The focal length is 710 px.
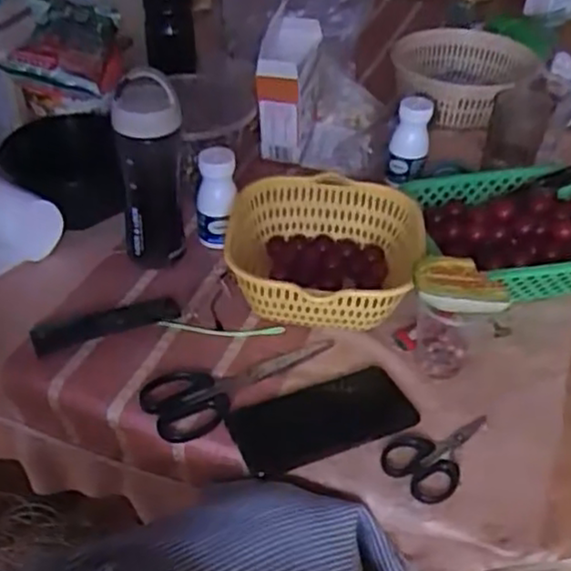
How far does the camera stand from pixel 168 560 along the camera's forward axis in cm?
48.0

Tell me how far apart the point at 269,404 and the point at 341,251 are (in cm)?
23.0

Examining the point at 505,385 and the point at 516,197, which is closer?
the point at 505,385

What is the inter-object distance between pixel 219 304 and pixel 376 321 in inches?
6.40

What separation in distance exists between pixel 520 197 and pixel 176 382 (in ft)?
1.47

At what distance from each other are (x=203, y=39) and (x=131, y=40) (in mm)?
134

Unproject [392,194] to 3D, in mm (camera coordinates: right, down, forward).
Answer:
(115, -98, 792)

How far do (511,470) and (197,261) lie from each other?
39.8 centimetres

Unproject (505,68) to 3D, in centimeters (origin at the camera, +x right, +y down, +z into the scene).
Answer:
(33.2, -32.7, 113.2)

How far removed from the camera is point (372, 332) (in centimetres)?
72.4

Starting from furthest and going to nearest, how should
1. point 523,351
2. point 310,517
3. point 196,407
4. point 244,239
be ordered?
1. point 244,239
2. point 523,351
3. point 196,407
4. point 310,517

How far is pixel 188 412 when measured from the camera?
0.63 meters

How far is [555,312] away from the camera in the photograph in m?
0.77

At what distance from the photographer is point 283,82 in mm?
873

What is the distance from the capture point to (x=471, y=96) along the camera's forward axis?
1010 mm

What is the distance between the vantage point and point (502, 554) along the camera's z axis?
21.82 inches

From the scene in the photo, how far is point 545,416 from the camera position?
65.0 cm

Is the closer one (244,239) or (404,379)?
(404,379)

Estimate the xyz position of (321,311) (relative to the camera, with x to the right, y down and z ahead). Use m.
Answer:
(0.035, 0.026, 0.688)

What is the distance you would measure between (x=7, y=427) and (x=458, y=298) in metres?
0.48

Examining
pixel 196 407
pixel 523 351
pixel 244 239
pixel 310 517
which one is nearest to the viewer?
pixel 310 517

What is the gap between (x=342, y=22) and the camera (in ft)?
3.80

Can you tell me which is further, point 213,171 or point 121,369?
point 213,171
